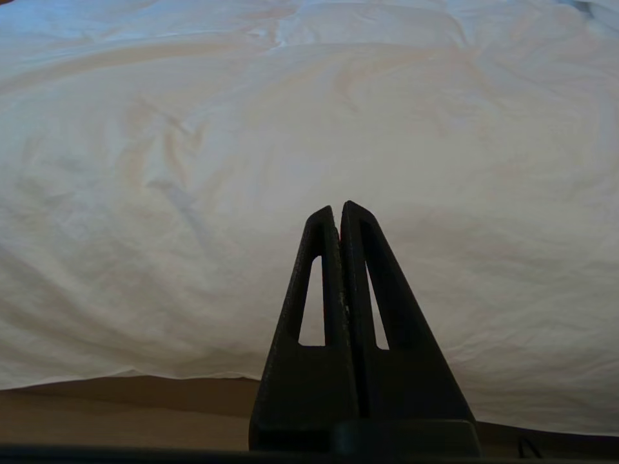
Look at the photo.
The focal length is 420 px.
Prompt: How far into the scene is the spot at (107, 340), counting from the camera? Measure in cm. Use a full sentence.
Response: Measured from the camera, the spot at (107, 340) is 41.2 centimeters away.

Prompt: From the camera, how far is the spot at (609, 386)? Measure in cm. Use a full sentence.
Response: The z-distance from the camera to the spot at (609, 386) is 36.0 centimeters.

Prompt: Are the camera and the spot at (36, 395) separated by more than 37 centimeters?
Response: yes

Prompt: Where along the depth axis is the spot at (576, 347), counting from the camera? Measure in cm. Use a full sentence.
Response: The estimated depth of the spot at (576, 347) from the camera is 34.5 centimeters.

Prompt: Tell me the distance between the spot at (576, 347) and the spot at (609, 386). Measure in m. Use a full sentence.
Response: As the crow flies, the spot at (576, 347) to the spot at (609, 386) is 0.055 meters.

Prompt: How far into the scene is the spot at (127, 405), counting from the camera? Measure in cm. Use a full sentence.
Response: Seen from the camera, the spot at (127, 405) lies at a depth of 81.4 centimeters.

